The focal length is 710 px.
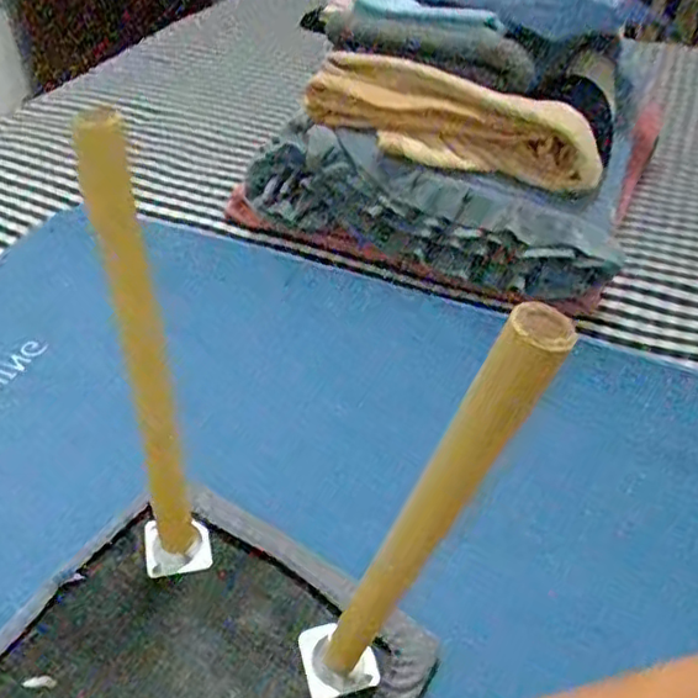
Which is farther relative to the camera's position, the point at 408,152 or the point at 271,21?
the point at 271,21

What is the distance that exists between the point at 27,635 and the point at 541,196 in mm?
630

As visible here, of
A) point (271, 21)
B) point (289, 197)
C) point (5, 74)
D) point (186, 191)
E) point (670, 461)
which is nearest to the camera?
point (670, 461)

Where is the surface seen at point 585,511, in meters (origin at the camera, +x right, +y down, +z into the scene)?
(0.273, 0.187, 0.823)

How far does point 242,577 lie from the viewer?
0.550m

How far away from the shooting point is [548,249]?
30.32 inches

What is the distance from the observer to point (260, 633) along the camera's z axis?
20.68 inches

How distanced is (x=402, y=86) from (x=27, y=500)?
586 mm

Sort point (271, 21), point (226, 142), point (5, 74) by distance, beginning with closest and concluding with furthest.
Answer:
point (226, 142), point (271, 21), point (5, 74)

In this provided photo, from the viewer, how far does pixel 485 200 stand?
2.540ft

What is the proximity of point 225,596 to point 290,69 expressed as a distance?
1.060 meters

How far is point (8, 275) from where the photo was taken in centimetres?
86.4

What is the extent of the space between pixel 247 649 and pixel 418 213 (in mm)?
495

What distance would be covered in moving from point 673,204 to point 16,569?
1032mm

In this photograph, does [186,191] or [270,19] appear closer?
[186,191]

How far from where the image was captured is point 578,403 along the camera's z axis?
0.773 meters

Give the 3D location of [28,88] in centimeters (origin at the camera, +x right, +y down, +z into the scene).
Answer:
(-106.2, -86.5, 236.4)

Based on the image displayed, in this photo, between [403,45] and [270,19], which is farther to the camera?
[270,19]

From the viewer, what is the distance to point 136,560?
0.561 meters

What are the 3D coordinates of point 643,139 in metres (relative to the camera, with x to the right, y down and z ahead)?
(0.364, -0.259, 0.883)

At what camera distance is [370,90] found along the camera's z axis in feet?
2.799

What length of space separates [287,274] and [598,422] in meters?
0.408

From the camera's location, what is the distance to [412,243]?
0.840 m
